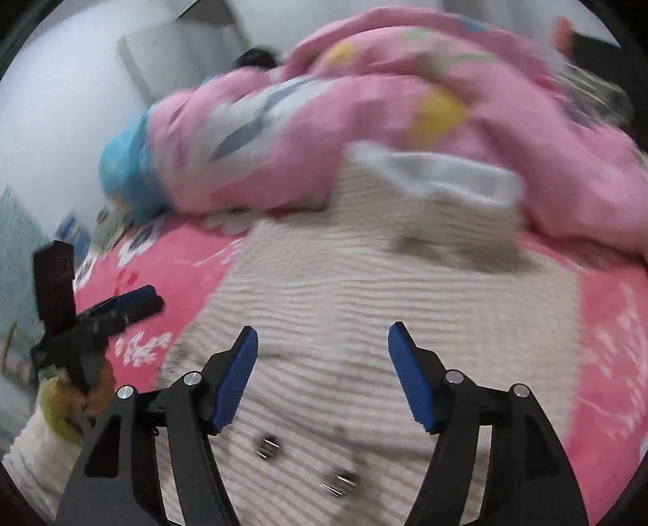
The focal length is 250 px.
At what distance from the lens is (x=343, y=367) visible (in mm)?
189

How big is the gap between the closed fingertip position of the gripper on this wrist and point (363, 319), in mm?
92

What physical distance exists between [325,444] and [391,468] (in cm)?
5.3

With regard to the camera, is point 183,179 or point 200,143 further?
point 183,179

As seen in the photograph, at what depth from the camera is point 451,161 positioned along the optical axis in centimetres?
21.3

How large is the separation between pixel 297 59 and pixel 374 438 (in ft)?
2.068

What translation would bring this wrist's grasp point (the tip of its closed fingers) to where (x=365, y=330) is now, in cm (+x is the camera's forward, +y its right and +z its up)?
(7.6, 3.6, -1.7)

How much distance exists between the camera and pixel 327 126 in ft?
0.905

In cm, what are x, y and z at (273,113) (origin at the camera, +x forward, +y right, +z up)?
(30.3, -6.9, 22.0)

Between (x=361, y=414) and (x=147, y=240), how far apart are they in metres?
0.735

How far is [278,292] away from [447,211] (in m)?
0.196

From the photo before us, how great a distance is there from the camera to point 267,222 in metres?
0.379

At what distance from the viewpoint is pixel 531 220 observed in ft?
0.759

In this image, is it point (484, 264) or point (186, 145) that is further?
point (186, 145)

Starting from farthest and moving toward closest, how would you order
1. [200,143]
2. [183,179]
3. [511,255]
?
1. [183,179]
2. [200,143]
3. [511,255]

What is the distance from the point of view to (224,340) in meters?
0.246

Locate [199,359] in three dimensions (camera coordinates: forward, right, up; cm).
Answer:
(24.1, -13.5, -10.2)

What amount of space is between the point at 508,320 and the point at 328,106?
31.4 centimetres

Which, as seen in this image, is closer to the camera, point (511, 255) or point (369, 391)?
point (369, 391)

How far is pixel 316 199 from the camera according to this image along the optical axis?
35.6 cm

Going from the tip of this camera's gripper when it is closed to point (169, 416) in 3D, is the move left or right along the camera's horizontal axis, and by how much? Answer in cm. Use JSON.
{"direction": "left", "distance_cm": 4.5}

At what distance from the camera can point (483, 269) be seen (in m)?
0.221

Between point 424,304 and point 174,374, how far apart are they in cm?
28.4

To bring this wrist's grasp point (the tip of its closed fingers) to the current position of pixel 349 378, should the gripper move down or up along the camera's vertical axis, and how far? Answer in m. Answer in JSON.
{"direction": "down", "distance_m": 0.051}

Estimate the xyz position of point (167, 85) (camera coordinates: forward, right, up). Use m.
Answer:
(1.715, -1.623, 1.917)

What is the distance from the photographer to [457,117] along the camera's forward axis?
21.5cm

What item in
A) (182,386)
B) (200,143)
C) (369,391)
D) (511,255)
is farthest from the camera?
(200,143)
